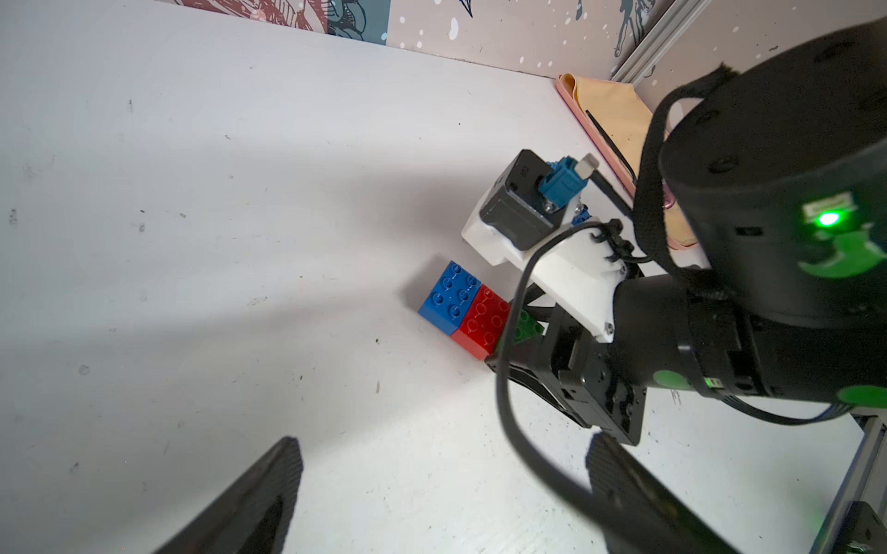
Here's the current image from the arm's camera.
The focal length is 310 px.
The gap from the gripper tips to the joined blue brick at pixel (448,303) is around 17 centimeters.
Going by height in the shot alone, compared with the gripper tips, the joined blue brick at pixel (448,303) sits higher.
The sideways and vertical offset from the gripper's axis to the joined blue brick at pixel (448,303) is 1 centimeter right and 5 centimeters down.
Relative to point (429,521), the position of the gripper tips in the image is higher.
